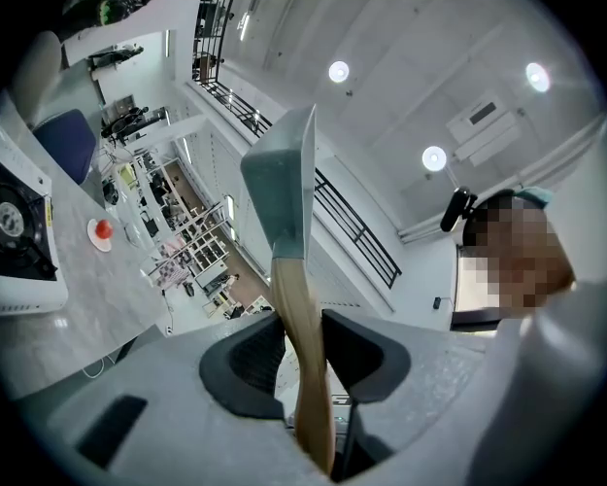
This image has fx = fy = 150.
1. Find the distance between the spot at <219, 133> and the camera. Reply in plain English.
That's 222 cm.
2. Depth reading at the spot at <391, 144>? Reply in plain English.
It's about 312 cm away.
3. Please give distance of the spot at <200, 154> from the spot at <219, 133>. Reply in plain English.
That's roughly 255 cm.
4. Say whether the spot at <325, 180> sits closer to the lens than the spot at <388, 233> does.
Yes.
5. Give me the depth of the spot at <402, 249>. Reply in plain English.
The spot at <402, 249> sits about 354 cm away.
